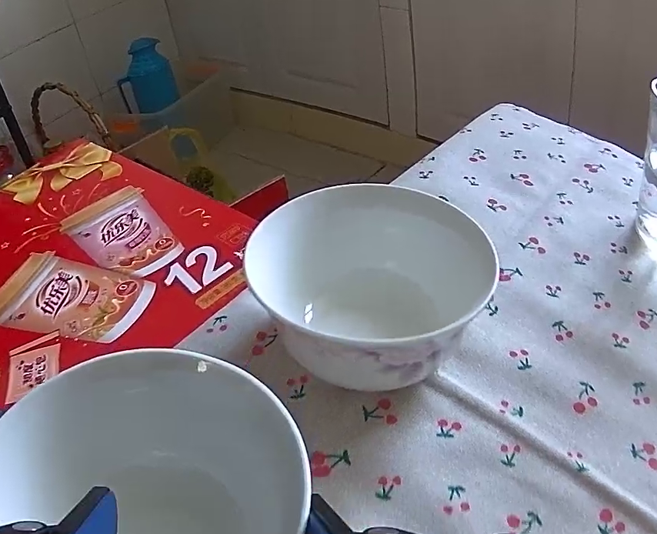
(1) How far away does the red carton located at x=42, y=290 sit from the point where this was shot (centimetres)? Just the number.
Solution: 37.5
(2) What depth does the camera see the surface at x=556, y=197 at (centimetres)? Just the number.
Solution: 37.2
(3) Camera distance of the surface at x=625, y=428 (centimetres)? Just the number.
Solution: 23.8
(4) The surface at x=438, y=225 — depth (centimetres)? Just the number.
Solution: 27.8
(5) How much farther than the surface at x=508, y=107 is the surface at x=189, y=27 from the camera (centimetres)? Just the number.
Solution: 116.0
